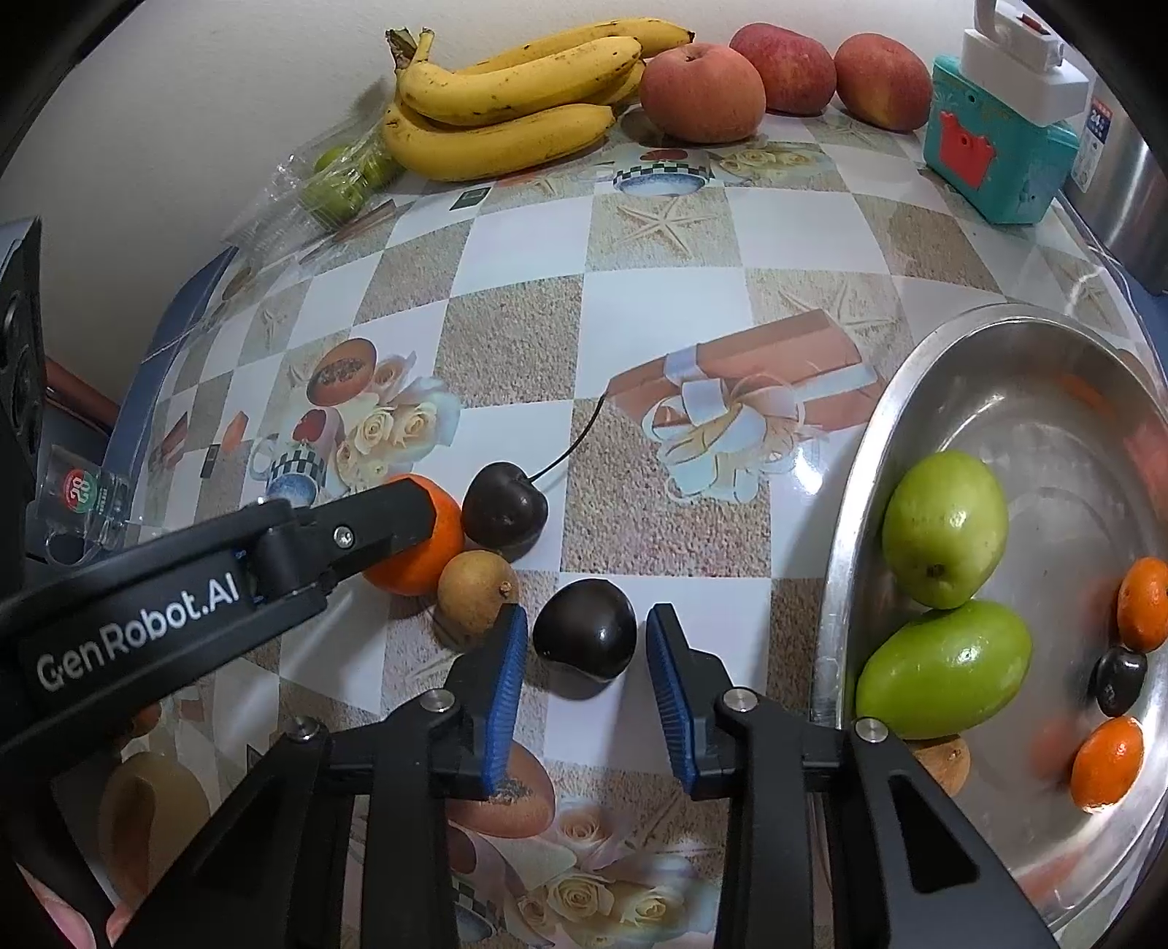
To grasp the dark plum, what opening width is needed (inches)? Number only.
1.1
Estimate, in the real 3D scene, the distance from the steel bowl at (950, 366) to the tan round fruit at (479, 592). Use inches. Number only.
6.3
